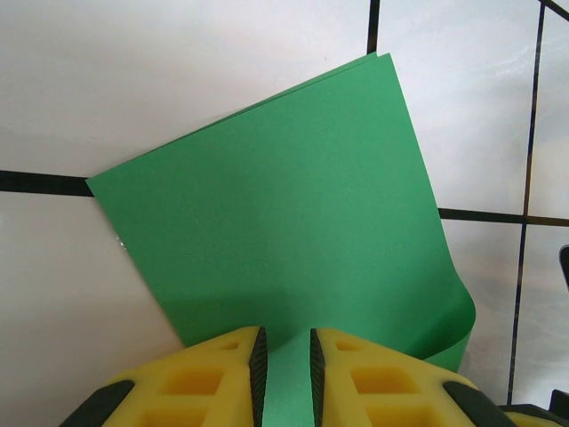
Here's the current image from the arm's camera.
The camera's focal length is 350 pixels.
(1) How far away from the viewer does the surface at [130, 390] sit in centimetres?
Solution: 6.1 cm.
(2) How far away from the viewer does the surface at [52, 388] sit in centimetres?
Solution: 7.3 cm.
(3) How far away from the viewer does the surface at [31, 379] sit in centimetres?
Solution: 7.1 cm.
